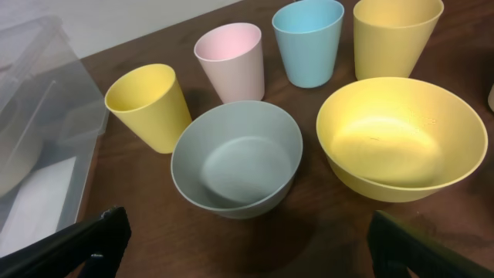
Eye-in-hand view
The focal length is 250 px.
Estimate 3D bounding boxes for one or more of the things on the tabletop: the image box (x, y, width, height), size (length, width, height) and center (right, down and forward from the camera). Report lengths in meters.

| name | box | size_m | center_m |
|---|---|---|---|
| yellow bowl | [316, 77, 172, 125] | [0.115, 0.115, 0.045] | [0.124, 0.003, 0.217] |
| gray bowl | [171, 101, 132, 118] | [0.113, 0.110, 0.044] | [-0.006, 0.021, 0.241] |

